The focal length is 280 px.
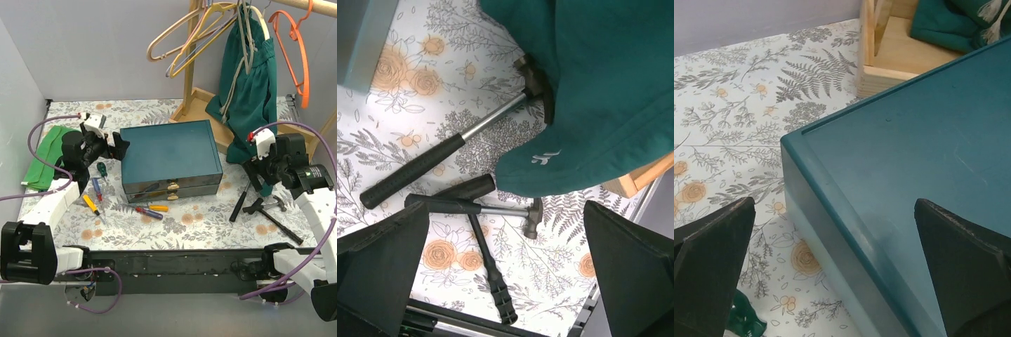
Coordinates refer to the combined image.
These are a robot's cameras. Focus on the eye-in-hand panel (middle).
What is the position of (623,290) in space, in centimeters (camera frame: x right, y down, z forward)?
(4.2, 4.3, 9.6)

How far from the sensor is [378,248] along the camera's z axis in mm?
92

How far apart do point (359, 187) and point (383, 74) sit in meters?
0.123

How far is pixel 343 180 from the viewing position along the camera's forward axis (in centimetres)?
29.6

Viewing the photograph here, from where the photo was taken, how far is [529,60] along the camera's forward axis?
1.012ft

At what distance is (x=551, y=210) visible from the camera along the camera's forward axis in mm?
364

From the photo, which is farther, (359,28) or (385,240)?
(359,28)

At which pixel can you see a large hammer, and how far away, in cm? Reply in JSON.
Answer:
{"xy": [445, 150], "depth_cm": 30.3}

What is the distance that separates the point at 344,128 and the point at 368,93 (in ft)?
0.147

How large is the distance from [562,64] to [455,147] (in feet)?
0.457

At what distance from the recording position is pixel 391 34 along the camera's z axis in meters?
0.284

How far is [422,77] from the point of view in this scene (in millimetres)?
298

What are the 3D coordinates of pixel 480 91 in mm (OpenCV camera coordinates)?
(-29, -88, 315)

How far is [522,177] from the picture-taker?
255 mm

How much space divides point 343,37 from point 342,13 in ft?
0.071

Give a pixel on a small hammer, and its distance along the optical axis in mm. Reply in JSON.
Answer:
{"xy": [480, 208], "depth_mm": 309}

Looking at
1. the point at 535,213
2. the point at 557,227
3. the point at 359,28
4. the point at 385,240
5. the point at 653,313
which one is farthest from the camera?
the point at 557,227

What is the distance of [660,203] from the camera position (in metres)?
0.415

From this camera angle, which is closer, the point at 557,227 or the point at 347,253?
the point at 347,253
